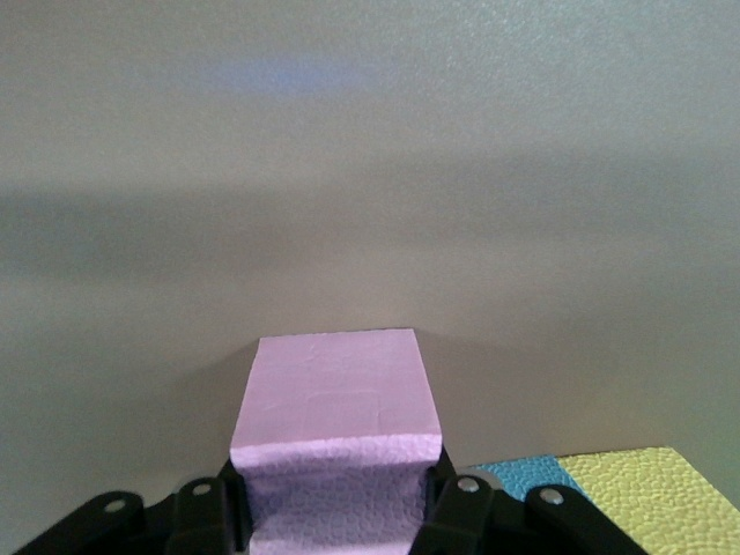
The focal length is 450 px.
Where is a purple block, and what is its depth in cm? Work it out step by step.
Pixel: (338, 438)
Edge pixels: (231, 442), (441, 442)
Apparent size = 441 - 231 = 210 px
Physical size ≈ 5.6 cm
Distance from the camera = focal length × physical size / apparent size = 450 × 5.6 / 210 = 12.0 cm
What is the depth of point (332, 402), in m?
0.132
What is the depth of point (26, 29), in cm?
13.1
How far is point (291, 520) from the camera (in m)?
0.125
